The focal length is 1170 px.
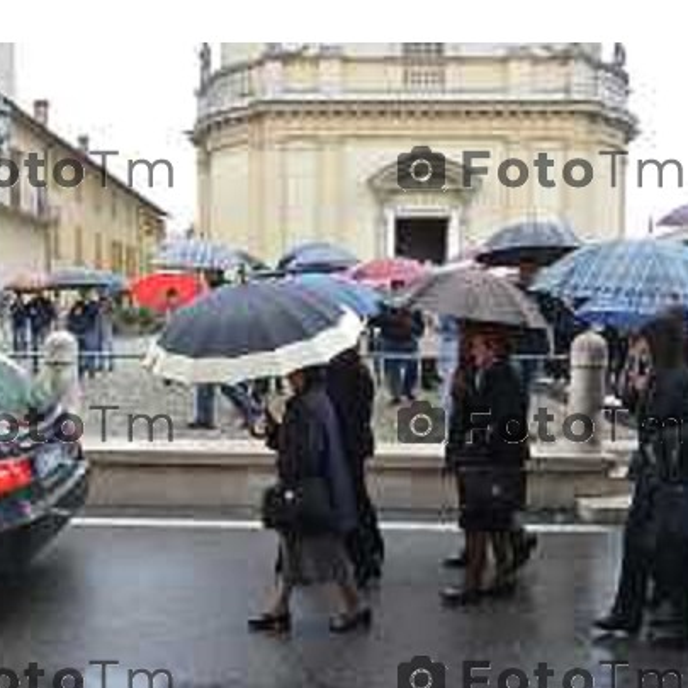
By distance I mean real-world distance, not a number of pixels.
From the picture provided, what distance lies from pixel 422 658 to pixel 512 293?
189 cm

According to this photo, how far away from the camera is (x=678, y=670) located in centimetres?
481

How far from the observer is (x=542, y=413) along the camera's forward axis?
28.1ft

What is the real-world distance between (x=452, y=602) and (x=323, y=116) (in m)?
18.6

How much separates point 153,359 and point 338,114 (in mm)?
19107

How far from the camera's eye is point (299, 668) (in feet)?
15.5

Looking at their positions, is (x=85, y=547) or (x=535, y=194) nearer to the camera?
(x=85, y=547)

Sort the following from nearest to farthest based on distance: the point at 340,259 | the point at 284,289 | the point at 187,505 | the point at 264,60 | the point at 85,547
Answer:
the point at 284,289 → the point at 85,547 → the point at 187,505 → the point at 340,259 → the point at 264,60

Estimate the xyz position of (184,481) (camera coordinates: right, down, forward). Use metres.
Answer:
(-1.08, 0.93, 7.86)

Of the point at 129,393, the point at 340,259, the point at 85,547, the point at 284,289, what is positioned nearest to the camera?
the point at 284,289

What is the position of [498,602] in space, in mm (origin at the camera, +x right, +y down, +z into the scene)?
(765, 1278, 5777)

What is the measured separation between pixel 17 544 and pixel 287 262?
23.5 feet

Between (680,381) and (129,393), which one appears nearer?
(680,381)

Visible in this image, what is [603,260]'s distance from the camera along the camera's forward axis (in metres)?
6.49

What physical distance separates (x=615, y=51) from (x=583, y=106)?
14.0 meters

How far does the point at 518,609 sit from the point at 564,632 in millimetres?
384

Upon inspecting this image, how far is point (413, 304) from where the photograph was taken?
19.0 feet

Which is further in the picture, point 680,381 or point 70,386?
point 70,386

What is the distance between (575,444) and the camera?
313 inches

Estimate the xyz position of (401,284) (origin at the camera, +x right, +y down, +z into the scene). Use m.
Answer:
(0.55, -0.56, 11.18)

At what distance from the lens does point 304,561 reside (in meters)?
5.08

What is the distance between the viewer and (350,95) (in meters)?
22.9

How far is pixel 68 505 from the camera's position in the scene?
5731 mm
